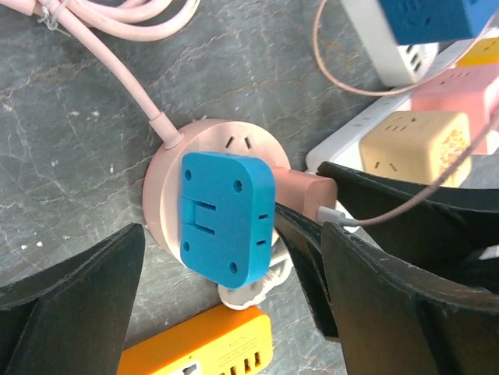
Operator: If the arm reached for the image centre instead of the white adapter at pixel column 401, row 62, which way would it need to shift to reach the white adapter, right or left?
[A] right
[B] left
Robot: A
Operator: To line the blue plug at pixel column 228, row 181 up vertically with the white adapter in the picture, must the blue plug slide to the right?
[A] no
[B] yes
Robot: B
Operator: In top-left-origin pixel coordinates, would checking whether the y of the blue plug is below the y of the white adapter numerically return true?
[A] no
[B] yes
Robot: A
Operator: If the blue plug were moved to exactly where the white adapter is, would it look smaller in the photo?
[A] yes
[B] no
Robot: A
